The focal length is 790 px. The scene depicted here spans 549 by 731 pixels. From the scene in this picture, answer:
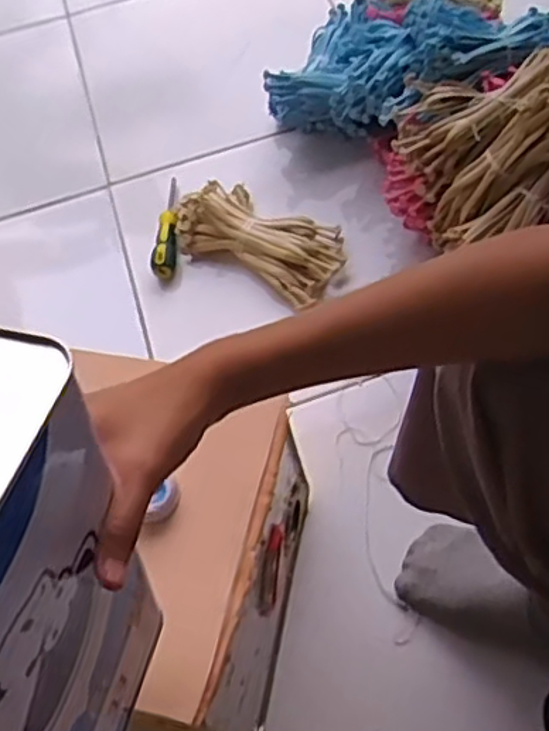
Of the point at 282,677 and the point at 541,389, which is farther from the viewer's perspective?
the point at 282,677

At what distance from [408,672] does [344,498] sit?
0.551ft

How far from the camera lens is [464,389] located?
434mm

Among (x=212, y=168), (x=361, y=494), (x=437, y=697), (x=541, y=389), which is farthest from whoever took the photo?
(x=212, y=168)

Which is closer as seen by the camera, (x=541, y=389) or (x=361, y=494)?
(x=541, y=389)

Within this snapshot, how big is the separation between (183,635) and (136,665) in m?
0.097

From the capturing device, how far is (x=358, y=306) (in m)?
0.394

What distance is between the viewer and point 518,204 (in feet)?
2.544

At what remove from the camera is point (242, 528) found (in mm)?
545

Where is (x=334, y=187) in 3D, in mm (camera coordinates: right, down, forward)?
(83, -245, 1065)

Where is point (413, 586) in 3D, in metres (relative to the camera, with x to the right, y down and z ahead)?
(0.128, 0.199, 0.723)

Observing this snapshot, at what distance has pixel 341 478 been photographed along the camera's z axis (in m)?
0.801

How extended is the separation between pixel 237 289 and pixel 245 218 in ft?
0.304

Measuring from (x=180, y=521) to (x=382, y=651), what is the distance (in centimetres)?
27.5

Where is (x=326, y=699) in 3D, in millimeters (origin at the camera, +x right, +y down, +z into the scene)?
(47, 292, 716)

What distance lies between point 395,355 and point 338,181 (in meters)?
0.703

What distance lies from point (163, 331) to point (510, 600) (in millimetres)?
485

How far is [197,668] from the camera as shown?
1.673 feet

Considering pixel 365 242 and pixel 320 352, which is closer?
pixel 320 352

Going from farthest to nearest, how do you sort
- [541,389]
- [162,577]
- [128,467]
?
[162,577]
[541,389]
[128,467]

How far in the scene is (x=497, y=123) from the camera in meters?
0.774

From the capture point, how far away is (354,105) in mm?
903

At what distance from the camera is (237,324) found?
3.204 feet
